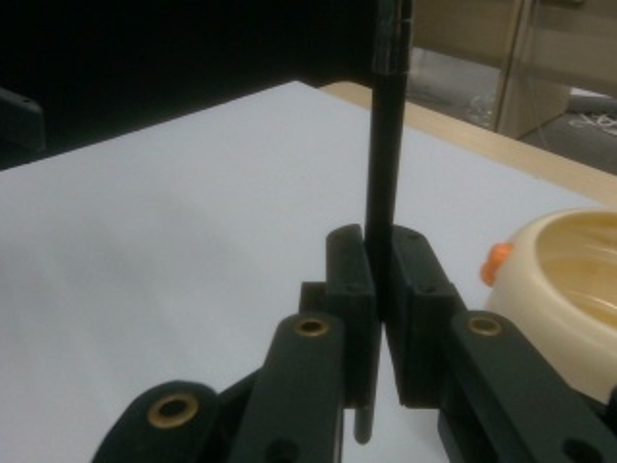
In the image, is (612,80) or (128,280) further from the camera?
(612,80)

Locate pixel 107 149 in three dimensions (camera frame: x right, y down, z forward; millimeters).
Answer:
(-233, -95, 500)

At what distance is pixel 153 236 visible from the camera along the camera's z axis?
1.194 ft

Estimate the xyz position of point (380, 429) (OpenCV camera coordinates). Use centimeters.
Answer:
(3.8, 10.3, 21.7)

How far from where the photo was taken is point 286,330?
70 millimetres

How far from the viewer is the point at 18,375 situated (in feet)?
0.873

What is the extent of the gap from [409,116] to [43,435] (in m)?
0.504

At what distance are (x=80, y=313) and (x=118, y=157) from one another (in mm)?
234

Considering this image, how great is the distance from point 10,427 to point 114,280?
113 millimetres

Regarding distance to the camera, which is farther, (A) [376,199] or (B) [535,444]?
(A) [376,199]

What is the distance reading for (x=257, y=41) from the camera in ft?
3.156

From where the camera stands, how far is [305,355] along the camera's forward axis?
2.51 inches

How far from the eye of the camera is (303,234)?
349mm

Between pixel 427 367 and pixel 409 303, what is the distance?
13mm

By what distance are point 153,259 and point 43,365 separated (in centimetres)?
10.3

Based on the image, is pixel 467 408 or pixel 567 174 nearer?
pixel 467 408

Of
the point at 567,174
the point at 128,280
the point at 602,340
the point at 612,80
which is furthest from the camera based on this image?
the point at 612,80

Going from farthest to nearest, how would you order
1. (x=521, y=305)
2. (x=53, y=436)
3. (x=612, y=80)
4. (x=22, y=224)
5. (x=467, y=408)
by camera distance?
(x=612, y=80) → (x=22, y=224) → (x=53, y=436) → (x=521, y=305) → (x=467, y=408)

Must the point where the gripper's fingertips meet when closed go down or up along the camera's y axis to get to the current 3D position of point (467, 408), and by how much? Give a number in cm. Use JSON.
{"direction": "down", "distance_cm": 2.2}

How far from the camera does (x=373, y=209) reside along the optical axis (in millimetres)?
93

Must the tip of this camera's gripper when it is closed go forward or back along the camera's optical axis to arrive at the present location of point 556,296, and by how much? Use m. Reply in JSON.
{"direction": "forward", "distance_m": 0.038}

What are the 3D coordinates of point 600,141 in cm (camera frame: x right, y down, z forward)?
(123.2, -37.8, 168.6)

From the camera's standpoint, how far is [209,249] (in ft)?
1.130

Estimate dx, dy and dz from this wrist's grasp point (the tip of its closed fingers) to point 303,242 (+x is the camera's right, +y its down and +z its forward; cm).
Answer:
(-1.9, 0.2, 23.0)

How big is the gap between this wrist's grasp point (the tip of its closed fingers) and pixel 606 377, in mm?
97

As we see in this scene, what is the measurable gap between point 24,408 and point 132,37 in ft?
2.315

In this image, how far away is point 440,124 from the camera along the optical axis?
53.2 centimetres
